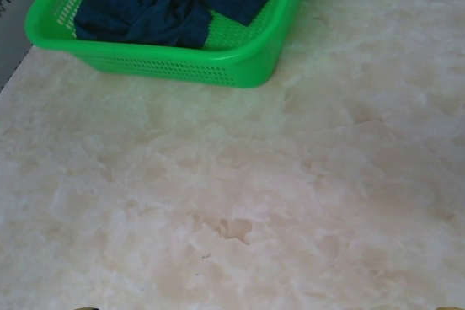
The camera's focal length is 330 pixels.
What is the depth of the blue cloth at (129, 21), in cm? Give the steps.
Actual size ≈ 19.3 cm
Edge pixels: (74, 21), (210, 21)
Size in the image = 210 - 74 = 136 px
Distance = focal length * actual size / size in the image = 330 * 19.3 / 136 = 46.8 cm
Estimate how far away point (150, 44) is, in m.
0.484
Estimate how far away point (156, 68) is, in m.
0.439
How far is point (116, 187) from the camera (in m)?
0.435
